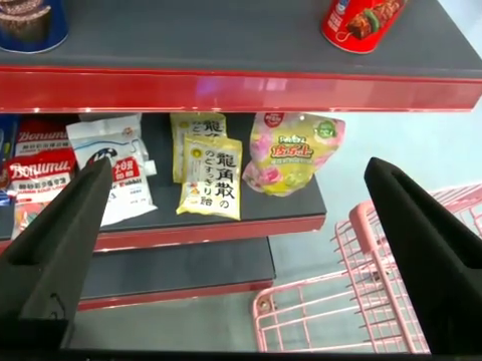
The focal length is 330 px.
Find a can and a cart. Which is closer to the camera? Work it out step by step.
Can: pixel (358, 20), depth ≈ 33.6 cm
Cart: pixel (340, 311), depth ≈ 109.0 cm
Comparison: 33.6 < 109.0
Closer: can
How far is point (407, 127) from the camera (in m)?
1.600
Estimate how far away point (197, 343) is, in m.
1.026
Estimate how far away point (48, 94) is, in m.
0.299
